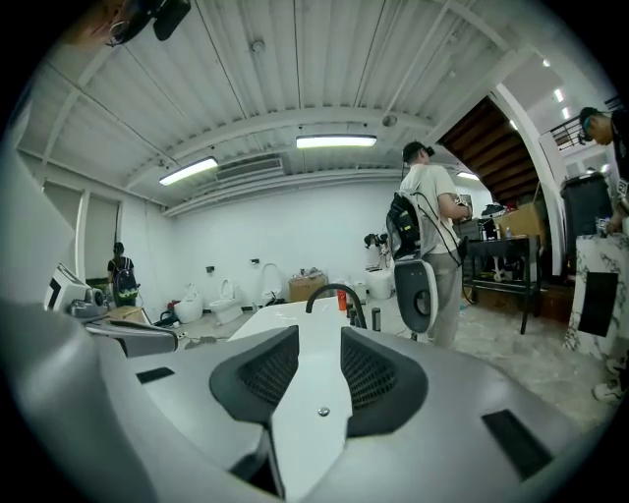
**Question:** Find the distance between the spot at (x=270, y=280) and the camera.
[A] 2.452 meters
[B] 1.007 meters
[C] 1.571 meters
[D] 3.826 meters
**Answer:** [D]

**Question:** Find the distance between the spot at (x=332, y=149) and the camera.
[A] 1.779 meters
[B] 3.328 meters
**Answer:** [B]

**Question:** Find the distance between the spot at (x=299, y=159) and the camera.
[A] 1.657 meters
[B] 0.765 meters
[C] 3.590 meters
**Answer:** [C]

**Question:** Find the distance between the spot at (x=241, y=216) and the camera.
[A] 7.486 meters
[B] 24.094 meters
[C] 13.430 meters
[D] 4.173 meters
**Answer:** [D]

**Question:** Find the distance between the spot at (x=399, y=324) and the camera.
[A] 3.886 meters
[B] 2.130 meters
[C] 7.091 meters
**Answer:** [B]

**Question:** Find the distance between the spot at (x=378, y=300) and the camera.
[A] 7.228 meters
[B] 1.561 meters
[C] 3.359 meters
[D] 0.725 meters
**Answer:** [C]

